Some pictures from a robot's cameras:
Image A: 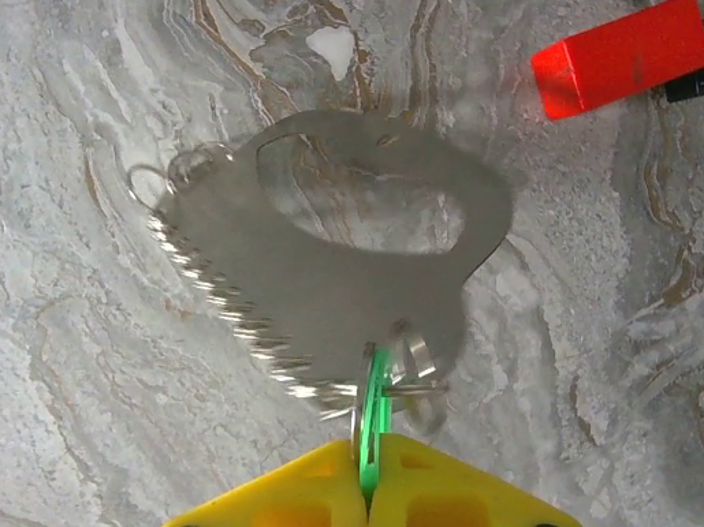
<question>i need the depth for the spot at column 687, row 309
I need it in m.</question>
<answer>0.259m</answer>
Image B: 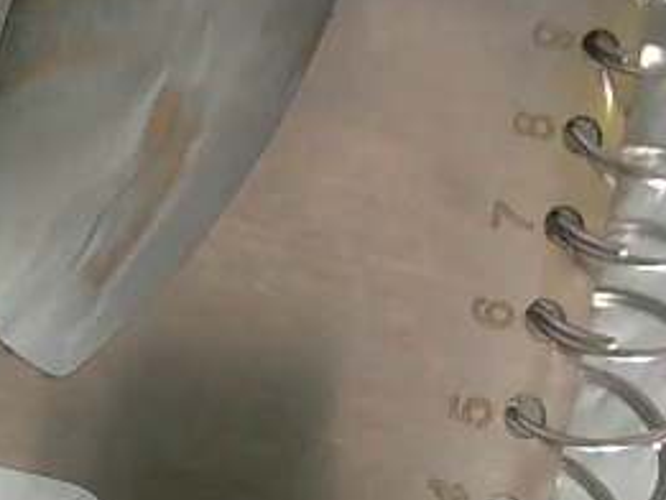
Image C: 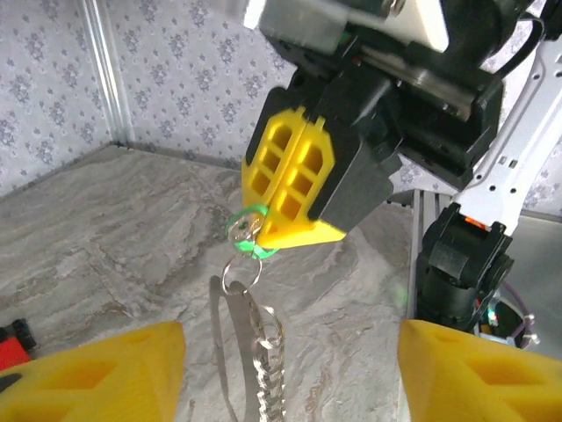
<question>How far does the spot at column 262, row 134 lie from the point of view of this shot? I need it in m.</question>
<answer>0.151m</answer>
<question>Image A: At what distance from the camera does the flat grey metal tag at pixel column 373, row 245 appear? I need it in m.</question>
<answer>0.233m</answer>
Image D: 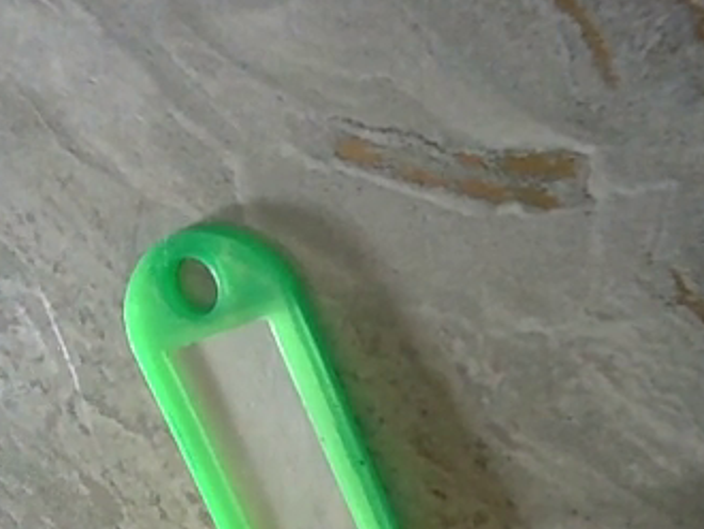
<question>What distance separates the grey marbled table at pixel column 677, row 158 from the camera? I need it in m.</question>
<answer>0.073m</answer>
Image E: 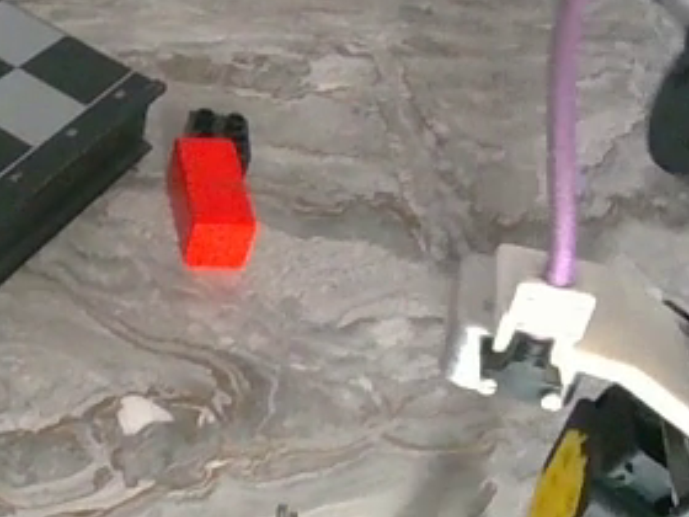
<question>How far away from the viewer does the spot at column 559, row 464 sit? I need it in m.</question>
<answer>0.337m</answer>
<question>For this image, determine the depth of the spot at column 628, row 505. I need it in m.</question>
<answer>0.298m</answer>
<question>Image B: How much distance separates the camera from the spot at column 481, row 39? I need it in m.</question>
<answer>0.114m</answer>
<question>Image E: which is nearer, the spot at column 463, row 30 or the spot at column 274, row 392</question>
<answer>the spot at column 274, row 392</answer>
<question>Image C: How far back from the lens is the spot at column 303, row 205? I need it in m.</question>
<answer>0.140m</answer>
